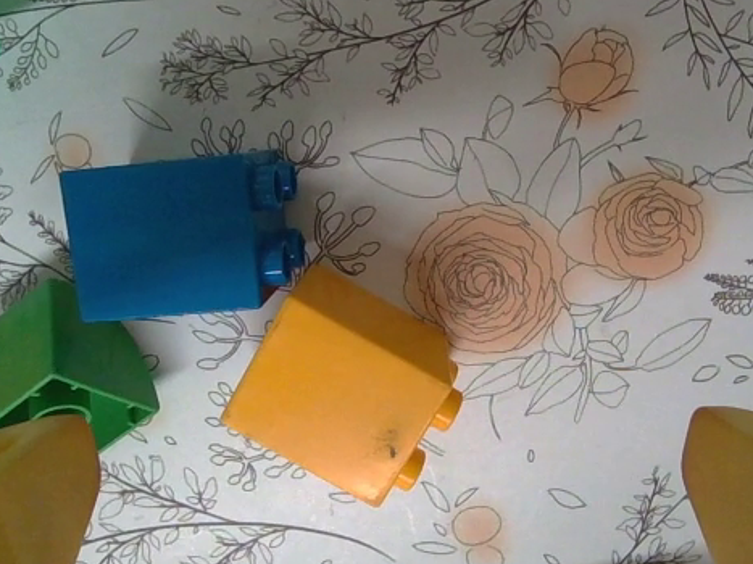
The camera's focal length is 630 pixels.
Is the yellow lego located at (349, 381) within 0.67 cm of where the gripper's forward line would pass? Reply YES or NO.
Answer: NO
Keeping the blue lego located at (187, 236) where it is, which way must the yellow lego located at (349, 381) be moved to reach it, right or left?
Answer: left
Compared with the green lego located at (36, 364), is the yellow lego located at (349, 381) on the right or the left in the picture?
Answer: right
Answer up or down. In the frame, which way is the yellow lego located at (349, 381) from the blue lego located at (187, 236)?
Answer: down
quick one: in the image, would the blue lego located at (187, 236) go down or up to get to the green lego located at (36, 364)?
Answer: down
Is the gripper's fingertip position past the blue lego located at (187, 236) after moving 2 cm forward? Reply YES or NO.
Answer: NO
